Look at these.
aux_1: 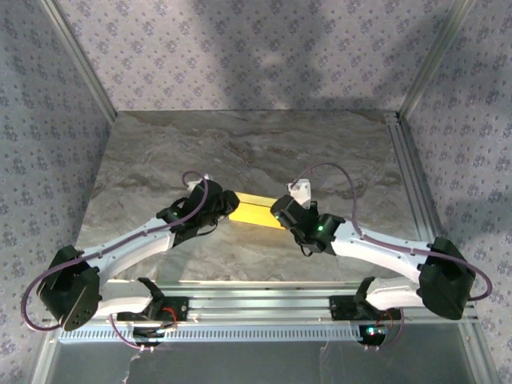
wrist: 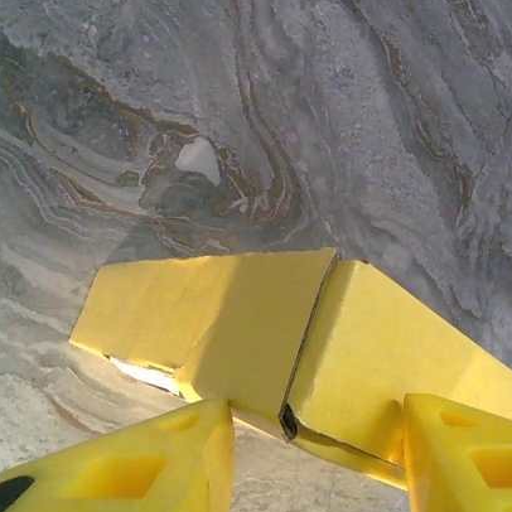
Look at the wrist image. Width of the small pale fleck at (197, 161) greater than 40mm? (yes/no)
No.
